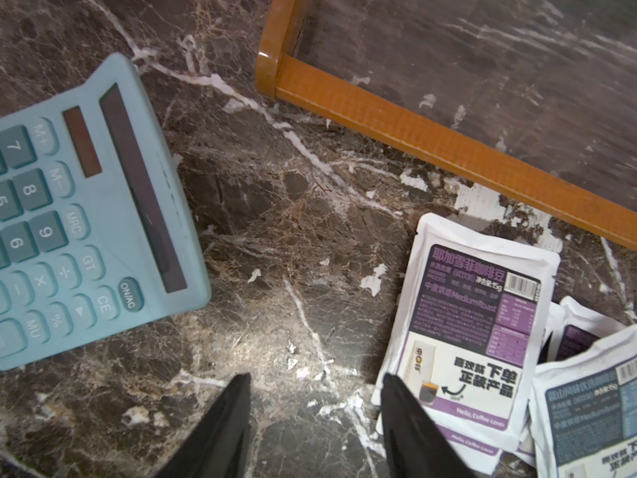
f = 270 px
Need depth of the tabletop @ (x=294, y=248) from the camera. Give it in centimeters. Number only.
17.6

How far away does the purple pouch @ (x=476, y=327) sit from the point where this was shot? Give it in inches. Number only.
6.9

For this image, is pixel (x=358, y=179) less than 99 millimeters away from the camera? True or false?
false

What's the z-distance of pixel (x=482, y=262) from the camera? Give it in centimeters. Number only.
17.7

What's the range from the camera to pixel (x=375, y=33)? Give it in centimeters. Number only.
17.3

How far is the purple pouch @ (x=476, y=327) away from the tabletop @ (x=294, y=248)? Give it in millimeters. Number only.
129

